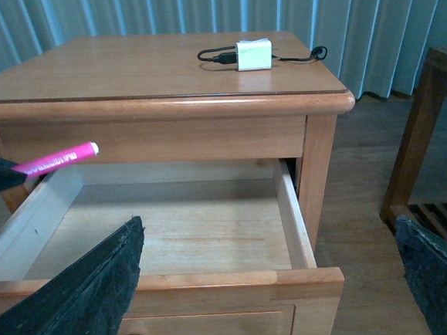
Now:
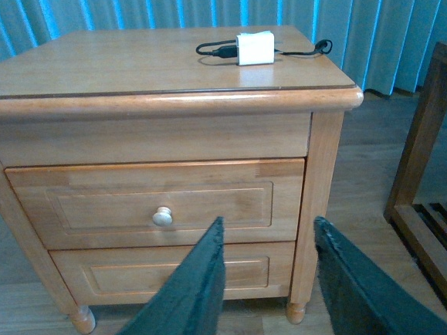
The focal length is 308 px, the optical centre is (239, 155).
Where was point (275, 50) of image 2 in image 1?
[273, 56]
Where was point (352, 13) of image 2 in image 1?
[350, 17]
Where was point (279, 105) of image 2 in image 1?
[275, 109]
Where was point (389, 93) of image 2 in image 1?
[386, 96]
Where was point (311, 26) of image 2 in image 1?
[310, 29]
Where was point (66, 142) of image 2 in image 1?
[75, 143]
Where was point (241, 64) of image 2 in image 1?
[240, 70]
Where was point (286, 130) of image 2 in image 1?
[282, 132]
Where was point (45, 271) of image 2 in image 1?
hidden
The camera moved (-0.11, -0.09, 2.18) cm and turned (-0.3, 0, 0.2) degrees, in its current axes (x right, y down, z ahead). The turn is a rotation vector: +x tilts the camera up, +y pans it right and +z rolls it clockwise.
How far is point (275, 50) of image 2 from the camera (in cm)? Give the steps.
Match in image 1: (273, 56)
Lens distortion: small
Without the rotation = (273, 56) rotated by (0.3, 0, -0.2) degrees = (273, 54)
Disparity in y = 54 − 50 = 4 px, too small to triangulate
Depth ≈ 46.1 cm
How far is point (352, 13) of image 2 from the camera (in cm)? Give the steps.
Match in image 1: (350, 17)
Lens distortion: small
Without the rotation = (350, 17) rotated by (0.3, 0, -0.2) degrees = (350, 15)
Disparity in x = 350 − 352 = -2 px, too small to triangulate
Depth ≈ 139.7 cm
